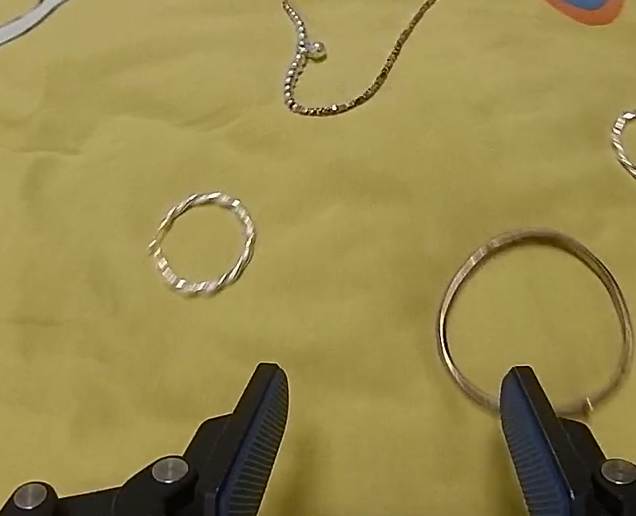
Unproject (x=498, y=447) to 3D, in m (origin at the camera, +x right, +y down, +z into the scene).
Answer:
(0.053, 0.059, 0.135)

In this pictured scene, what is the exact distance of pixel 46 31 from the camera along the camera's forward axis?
260mm

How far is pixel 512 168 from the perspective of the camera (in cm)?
17.5

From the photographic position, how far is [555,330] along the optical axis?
14.8cm

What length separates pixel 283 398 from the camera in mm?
120

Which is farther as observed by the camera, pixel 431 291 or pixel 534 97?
pixel 534 97

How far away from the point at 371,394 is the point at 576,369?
0.068 metres

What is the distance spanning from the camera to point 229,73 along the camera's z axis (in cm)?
21.4

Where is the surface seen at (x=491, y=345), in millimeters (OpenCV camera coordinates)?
(55, 29, 149)

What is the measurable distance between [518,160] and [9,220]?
223 mm

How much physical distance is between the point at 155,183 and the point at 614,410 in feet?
0.627

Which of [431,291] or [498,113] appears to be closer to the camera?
[431,291]

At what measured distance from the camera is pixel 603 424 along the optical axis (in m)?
0.132

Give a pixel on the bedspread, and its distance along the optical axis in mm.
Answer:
[65,343], 168 mm

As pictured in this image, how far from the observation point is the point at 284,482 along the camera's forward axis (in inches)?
5.51

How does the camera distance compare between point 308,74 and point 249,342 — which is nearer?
point 249,342

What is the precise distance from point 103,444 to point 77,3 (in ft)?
0.893

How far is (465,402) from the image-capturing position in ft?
0.469
